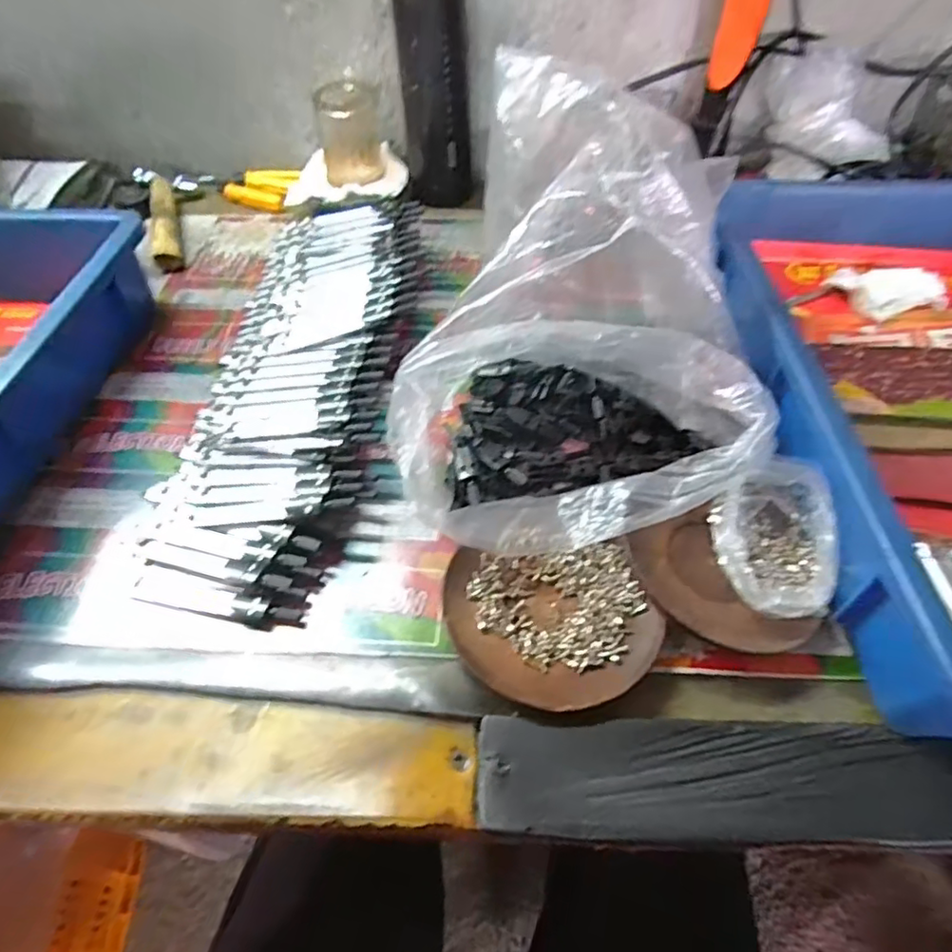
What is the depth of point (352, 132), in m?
0.558
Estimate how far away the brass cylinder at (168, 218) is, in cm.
57.6
